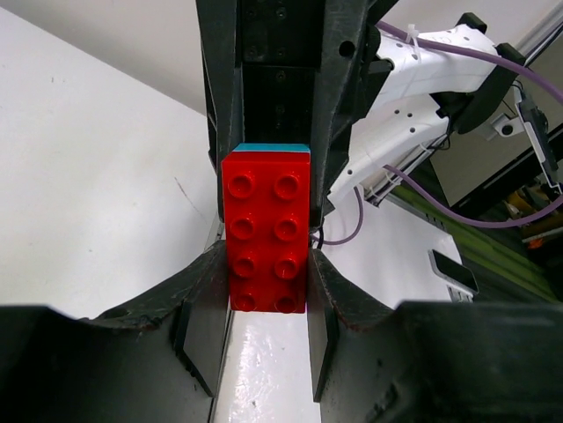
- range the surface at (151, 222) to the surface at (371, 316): 47.7 centimetres
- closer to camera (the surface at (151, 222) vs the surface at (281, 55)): the surface at (281, 55)
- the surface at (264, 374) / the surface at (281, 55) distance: 39.4 centimetres
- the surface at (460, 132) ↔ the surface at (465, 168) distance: 363.7 centimetres
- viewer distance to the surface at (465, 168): 365.2 centimetres
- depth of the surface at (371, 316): 7.4 centimetres
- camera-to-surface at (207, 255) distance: 12.9 centimetres
